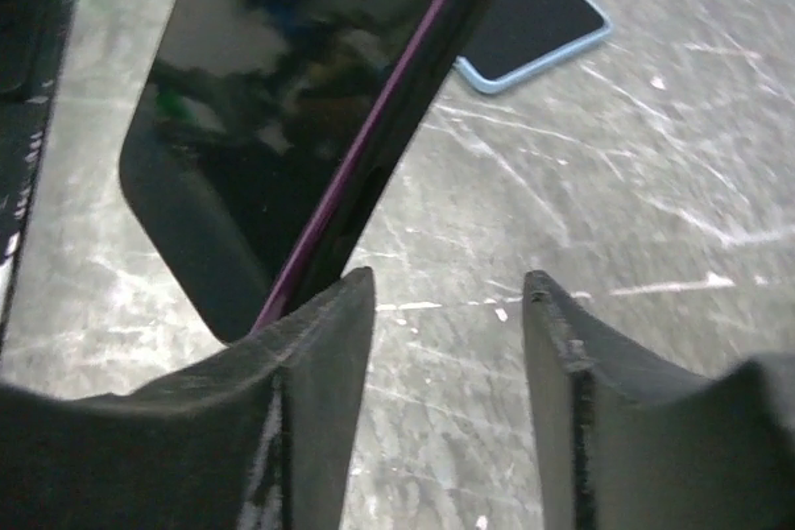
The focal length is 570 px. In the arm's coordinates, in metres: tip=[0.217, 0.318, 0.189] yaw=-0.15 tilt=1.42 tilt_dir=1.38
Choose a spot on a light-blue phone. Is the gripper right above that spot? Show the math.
Light-blue phone: at (534, 29)
Going straight down, the gripper lands at: (376, 418)
Offset right in the picture ≈ 0.097 m
Offset up in the picture ≈ 0.299 m
Picture right, in the arm's axes = (cos(yaw), sin(yaw)) = (cos(-0.15), sin(-0.15)) = (0.989, -0.149)
Picture up, in the arm's axes = (-sin(yaw), cos(yaw)) = (0.149, 0.989)
Move = offset right * picture right + offset up * picture up = 0.097 * (0.989, -0.149) + 0.299 * (0.149, 0.989) = (0.140, 0.281) m
New position = tip + move = (0.217, 0.318) + (0.140, 0.281) = (0.357, 0.599) m
Length of the move = sqrt(0.140^2 + 0.281^2) = 0.314 m
Lined up (within 0.02 m)? 0.314 >= 0.02, so no
